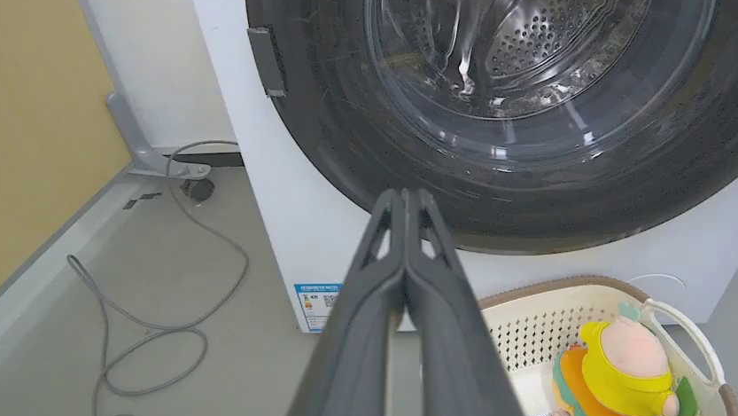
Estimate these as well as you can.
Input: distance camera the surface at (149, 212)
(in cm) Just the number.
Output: 109
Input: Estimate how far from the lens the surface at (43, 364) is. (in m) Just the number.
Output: 0.78
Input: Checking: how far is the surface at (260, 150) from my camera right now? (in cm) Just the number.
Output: 48
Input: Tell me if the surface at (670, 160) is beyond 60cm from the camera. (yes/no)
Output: No
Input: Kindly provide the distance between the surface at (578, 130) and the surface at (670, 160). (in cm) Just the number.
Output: 9
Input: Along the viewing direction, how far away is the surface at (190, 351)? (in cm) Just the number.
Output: 75
